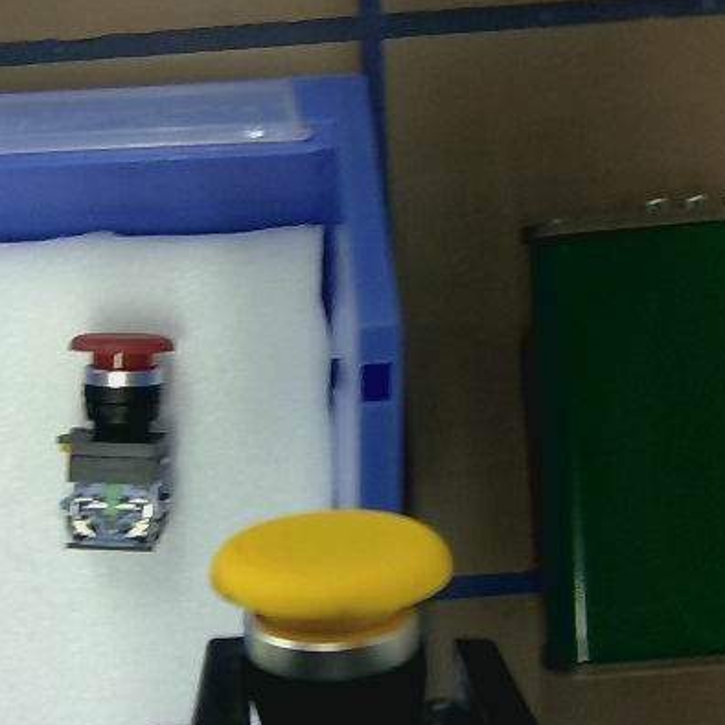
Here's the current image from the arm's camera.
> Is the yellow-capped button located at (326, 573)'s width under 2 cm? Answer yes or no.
no
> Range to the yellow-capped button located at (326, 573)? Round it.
14 cm
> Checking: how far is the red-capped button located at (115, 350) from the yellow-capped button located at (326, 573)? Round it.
18 cm
